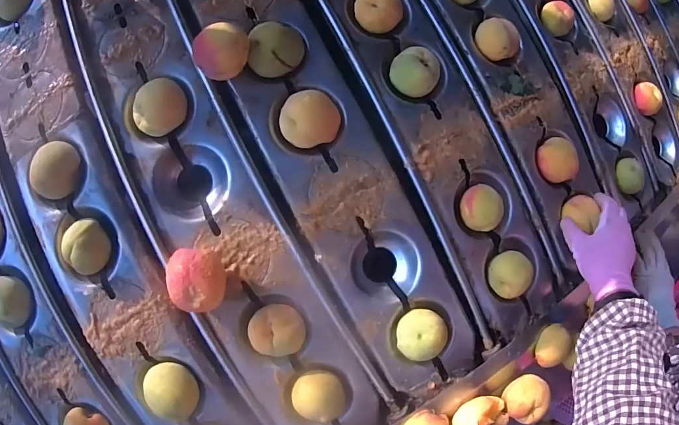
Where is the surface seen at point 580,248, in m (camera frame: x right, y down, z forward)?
(0.292, 0.042, 0.430)

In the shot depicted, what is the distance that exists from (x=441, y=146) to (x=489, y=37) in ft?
0.546

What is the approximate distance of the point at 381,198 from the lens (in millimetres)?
449

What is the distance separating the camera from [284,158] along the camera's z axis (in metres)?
0.433

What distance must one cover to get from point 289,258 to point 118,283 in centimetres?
19.2

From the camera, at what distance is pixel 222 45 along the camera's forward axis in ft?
1.170

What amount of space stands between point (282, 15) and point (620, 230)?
0.493 meters

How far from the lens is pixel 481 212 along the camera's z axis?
0.451 m

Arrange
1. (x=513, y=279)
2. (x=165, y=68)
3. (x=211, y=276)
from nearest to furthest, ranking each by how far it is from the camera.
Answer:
(x=211, y=276) < (x=165, y=68) < (x=513, y=279)

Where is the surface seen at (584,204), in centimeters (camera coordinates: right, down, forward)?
(32.9, -1.2, 47.4)

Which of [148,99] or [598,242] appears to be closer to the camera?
[148,99]

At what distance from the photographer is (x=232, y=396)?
0.411 m

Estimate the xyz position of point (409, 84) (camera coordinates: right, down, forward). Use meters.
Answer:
(0.079, -0.148, 0.443)

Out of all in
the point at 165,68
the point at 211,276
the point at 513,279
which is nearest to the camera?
the point at 211,276

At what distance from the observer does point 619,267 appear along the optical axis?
1.324 ft

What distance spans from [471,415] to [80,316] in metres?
0.455

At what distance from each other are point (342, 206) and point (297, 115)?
11.0 centimetres

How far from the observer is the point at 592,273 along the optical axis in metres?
0.411

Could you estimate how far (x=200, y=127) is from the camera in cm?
41.7

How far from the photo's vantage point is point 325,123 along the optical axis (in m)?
0.426

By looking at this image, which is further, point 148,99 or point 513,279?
point 513,279

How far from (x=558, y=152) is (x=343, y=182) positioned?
288mm

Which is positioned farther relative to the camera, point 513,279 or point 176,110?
point 513,279
